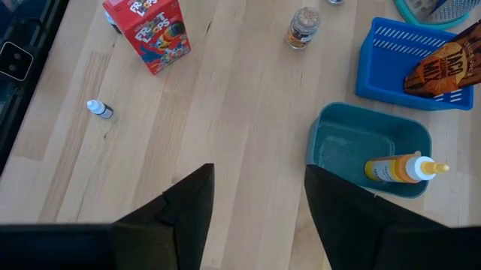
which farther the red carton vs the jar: The jar
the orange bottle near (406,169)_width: 3cm
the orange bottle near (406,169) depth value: 28cm
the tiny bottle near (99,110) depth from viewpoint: 33cm
